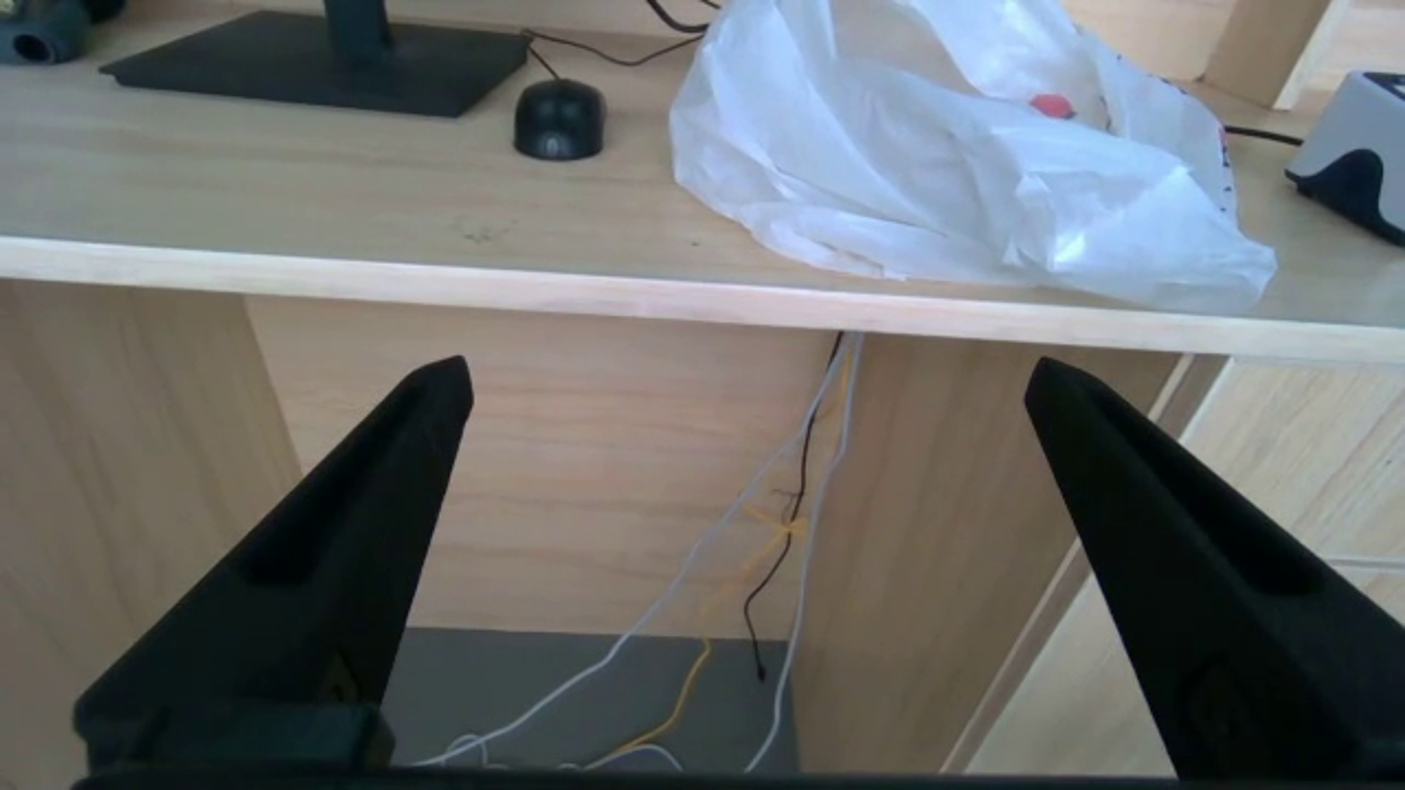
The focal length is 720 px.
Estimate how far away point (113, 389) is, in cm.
63.3
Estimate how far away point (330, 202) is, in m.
0.34
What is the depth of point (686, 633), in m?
1.16
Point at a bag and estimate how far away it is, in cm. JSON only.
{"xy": [929, 139], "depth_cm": 26.1}
